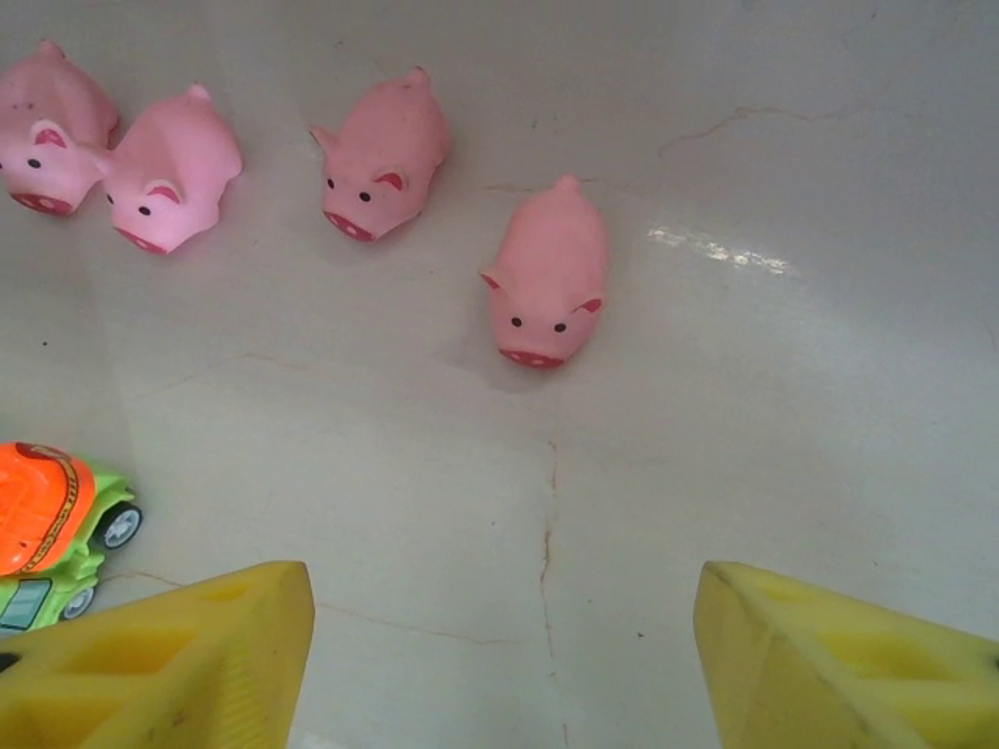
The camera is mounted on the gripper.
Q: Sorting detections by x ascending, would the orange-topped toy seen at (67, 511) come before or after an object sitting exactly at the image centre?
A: before
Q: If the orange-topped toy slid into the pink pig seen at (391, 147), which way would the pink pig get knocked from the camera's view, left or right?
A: right
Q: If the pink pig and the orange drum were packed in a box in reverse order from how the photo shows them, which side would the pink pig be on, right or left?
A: left
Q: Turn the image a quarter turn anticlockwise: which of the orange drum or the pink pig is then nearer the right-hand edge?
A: the orange drum
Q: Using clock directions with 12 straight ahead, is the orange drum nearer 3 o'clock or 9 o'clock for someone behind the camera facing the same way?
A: 9 o'clock
